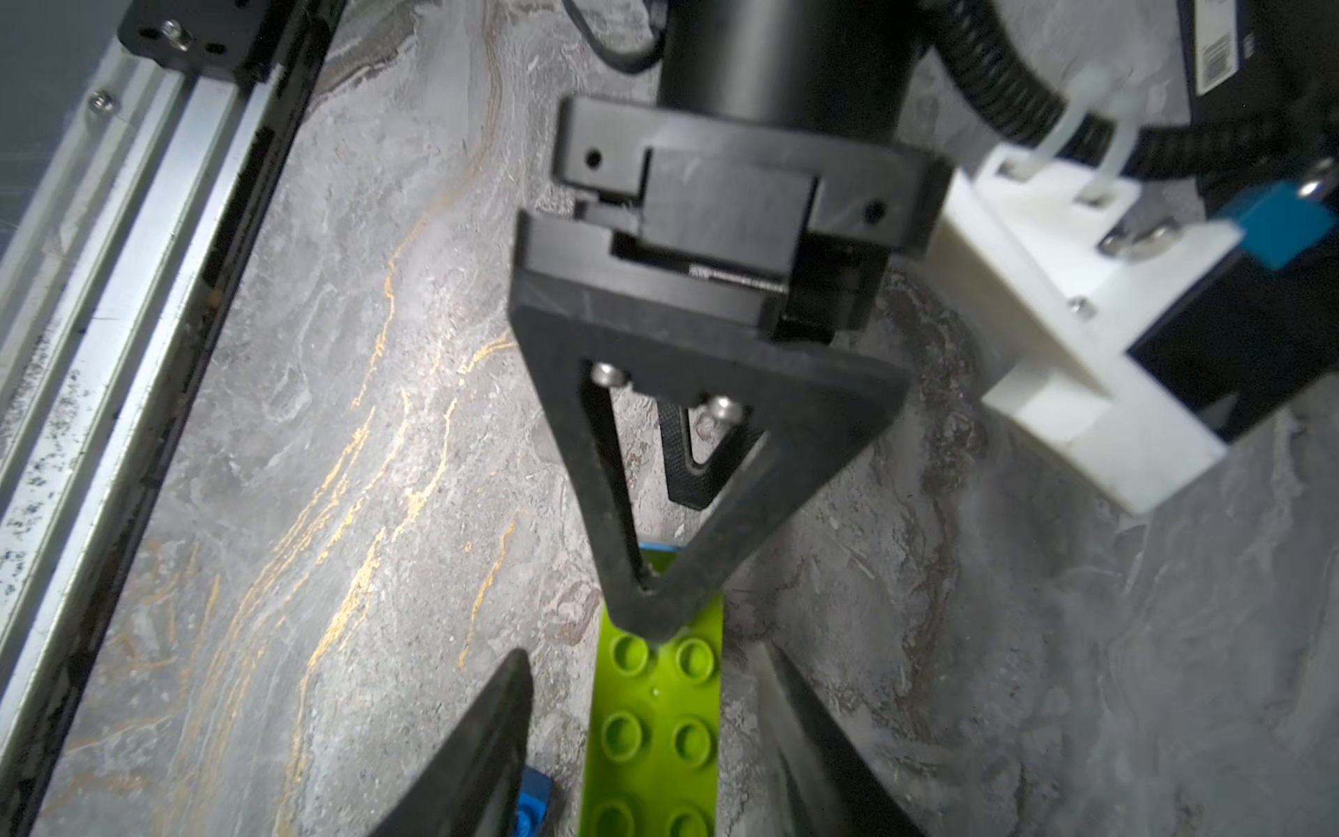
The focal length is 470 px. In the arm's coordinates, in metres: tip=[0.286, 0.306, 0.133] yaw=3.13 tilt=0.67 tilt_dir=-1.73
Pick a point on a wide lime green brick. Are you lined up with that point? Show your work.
Wide lime green brick: pixel (651, 739)
Where the gripper would land, going straight down: (641, 647)
Error right in the picture ≈ 0.002 m
Error up in the picture ≈ -0.018 m
Picture right, in the arm's axes = (cos(yaw), sin(yaw)) = (cos(3.13), sin(3.13)) = (-1.000, 0.012)
Picture up, in the arm's axes = (-sin(yaw), cos(yaw)) = (-0.012, -1.000)
Move = error right × picture right + error up × picture up = 0.002 × (-1.000, 0.012) + (-0.018) × (-0.012, -1.000) = (-0.002, 0.018) m
Target = tip + move = (0.286, 0.306) + (-0.002, 0.018) = (0.284, 0.324) m
Distance to move = √((-0.002)² + 0.018²) = 0.018 m
Lined up (within 0.02 m)? 0.018 < 0.02, so yes
